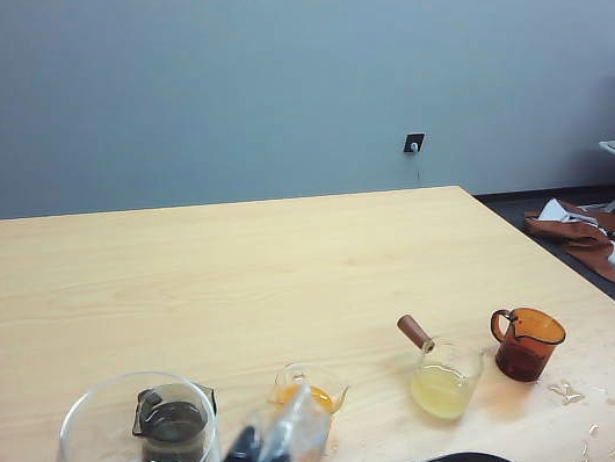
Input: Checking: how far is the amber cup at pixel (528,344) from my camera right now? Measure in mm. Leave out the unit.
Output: 554
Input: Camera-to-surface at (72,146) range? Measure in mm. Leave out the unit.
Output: 1760
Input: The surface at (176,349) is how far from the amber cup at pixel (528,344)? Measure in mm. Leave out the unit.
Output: 368
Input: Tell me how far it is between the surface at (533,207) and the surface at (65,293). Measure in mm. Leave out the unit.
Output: 2839
